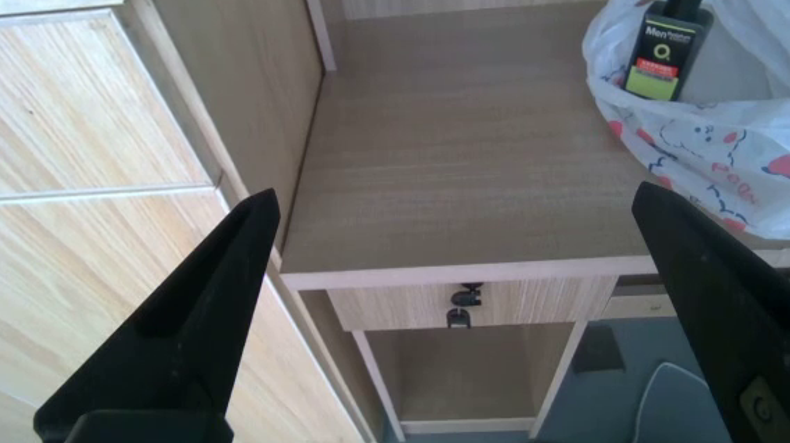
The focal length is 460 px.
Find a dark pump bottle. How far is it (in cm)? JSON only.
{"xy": [676, 25], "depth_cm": 42.8}
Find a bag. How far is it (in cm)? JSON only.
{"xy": [747, 145], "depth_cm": 34.3}
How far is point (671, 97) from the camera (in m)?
0.48
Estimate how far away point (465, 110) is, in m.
0.52
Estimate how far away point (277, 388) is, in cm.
59.5
